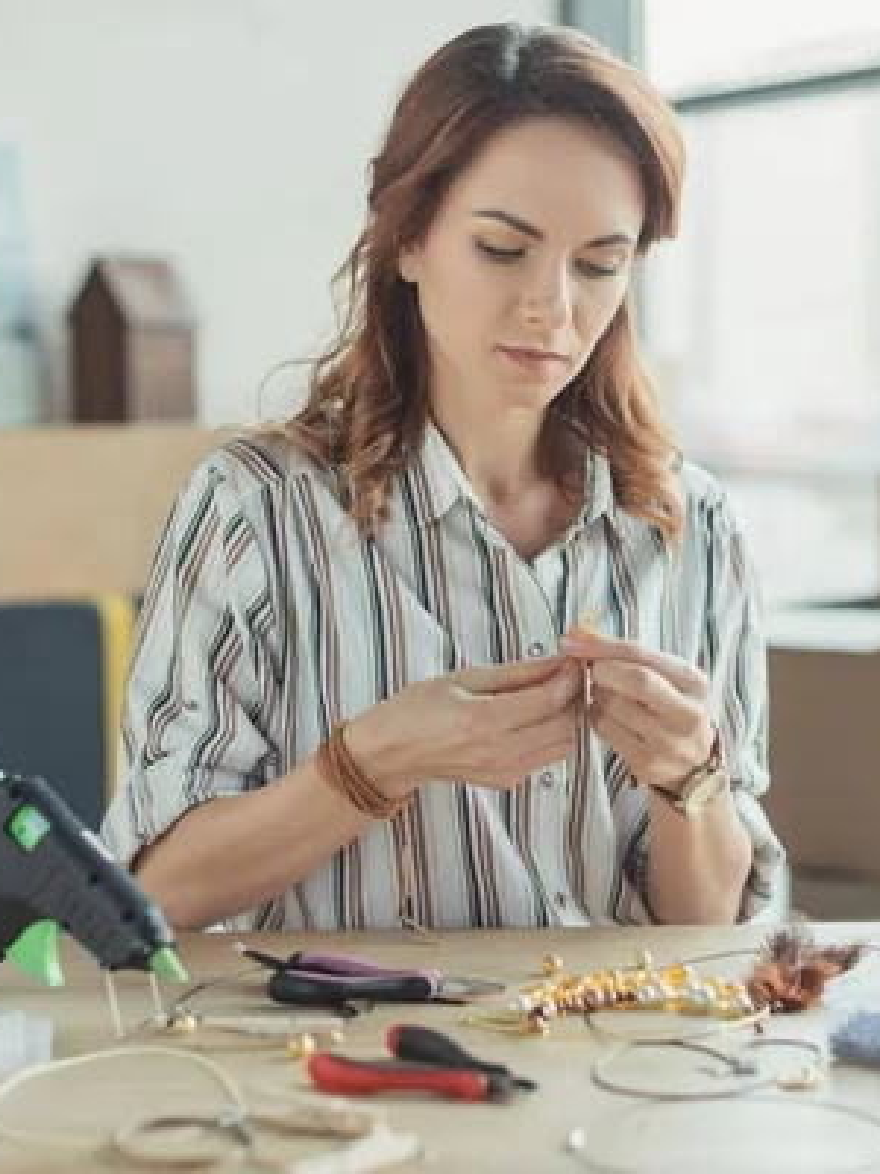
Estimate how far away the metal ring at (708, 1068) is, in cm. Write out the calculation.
Edge pixels: (589, 1068), (829, 1068)
True span ~ 14.1 cm
Span in the image = 829 - 589 = 240 px
Focal length ~ 2200 px
Distance from the camera = focal length * true span / span in the image = 2200 * 14.1 / 240 = 129.2 cm
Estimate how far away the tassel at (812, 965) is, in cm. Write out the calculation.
Edge pixels: (753, 965), (856, 965)
True span ~ 6.9 cm
Span in the image = 856 - 753 = 103 px
Distance from the camera = focal length * true span / span in the image = 2200 * 6.9 / 103 = 147.4 cm
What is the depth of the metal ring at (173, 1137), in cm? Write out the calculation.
Edge pixels: (111, 1142), (252, 1140)
True span ~ 7.5 cm
Span in the image = sqrt((252 - 111)**2 + (1142 - 1140)**2) = 141 px
Distance from the camera = focal length * true span / span in the image = 2200 * 7.5 / 141 = 117.0 cm
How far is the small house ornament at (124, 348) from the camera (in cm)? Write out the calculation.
Edge pixels: (132, 257), (132, 422)
True span ~ 27.2 cm
Span in the image = 422 - 257 = 165 px
Distance from the camera = focal length * true span / span in the image = 2200 * 27.2 / 165 = 362.7 cm
